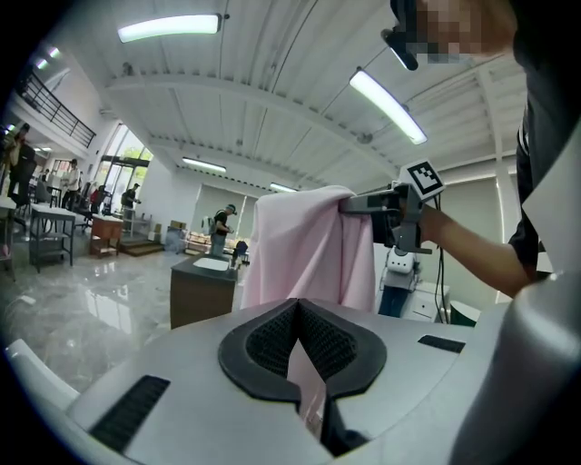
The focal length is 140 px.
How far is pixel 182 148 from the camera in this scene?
245.6 centimetres

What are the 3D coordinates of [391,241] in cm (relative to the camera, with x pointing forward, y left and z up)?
(23.2, -18.5, -2.0)

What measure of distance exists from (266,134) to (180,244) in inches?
162.58

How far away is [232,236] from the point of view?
4.795m

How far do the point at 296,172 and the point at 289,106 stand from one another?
2.083m

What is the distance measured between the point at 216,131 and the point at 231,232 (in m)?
2.163

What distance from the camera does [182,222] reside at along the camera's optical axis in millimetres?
3955

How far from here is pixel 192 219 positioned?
4.179 metres

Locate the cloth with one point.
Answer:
(309, 255)

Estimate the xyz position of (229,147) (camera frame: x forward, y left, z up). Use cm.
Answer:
(271.5, 153.8, 193.9)

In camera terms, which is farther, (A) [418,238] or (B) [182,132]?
(B) [182,132]

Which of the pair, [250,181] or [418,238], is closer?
[418,238]

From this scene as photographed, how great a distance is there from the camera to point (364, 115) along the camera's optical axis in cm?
142.4

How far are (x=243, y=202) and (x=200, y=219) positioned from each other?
5.647ft

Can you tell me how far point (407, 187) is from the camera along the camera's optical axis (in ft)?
0.608

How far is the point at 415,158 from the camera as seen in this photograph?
184.0 centimetres

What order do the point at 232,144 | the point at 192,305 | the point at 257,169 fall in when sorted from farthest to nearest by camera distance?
the point at 257,169 → the point at 232,144 → the point at 192,305

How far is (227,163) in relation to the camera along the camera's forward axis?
3473 millimetres
